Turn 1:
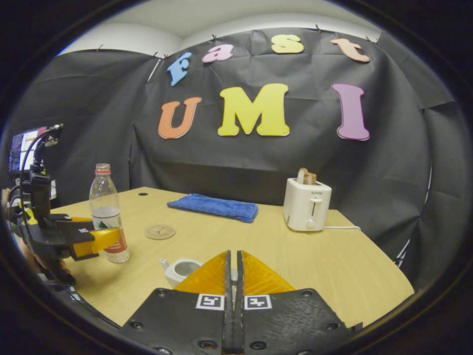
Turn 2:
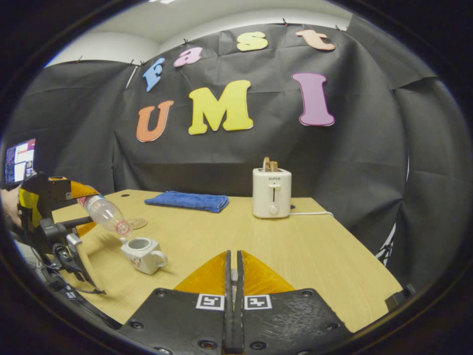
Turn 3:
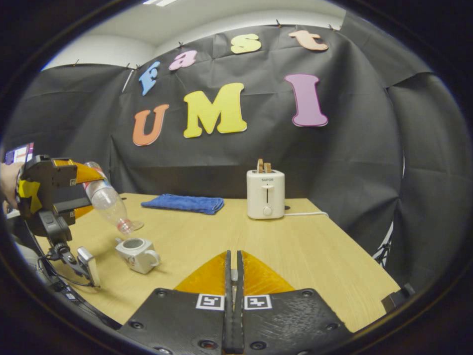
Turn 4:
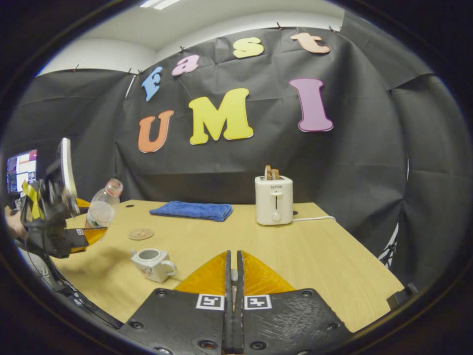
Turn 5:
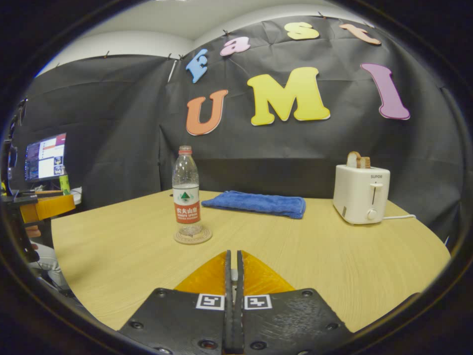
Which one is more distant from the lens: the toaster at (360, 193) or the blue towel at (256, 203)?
The blue towel.
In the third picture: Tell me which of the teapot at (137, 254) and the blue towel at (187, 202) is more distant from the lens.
The blue towel.
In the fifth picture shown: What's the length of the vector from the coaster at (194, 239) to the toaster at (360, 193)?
41.6 cm.
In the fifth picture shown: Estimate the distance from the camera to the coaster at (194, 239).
31.5 cm.
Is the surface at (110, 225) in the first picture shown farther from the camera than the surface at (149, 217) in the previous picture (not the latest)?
No.
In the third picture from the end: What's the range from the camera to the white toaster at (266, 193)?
47.5 cm.
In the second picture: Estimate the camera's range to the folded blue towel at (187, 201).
62.1 cm.
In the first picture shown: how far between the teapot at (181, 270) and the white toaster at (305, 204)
38.3 cm.
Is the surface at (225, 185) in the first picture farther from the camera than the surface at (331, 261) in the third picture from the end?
Yes.
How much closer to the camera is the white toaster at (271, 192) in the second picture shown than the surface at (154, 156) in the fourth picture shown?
43.5 cm.
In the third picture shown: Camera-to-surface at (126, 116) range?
93.0 cm.
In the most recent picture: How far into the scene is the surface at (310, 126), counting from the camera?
55.6 cm.
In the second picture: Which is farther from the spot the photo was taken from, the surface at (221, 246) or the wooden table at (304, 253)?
The surface at (221, 246).
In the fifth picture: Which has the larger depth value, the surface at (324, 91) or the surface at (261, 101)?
The surface at (261, 101).
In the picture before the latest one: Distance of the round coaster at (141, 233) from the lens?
41.6 cm.
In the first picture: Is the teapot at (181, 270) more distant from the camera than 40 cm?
No.
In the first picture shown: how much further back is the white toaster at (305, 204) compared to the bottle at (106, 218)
23.0 cm.
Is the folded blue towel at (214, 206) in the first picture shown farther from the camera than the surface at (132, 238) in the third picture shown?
Yes.
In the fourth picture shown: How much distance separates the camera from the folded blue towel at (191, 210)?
63.3 cm.
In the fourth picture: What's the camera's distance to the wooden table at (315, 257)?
26.8 cm.
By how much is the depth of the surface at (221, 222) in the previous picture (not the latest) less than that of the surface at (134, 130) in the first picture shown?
38.8 cm.
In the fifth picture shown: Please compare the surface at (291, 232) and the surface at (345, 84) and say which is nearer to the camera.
The surface at (291, 232).
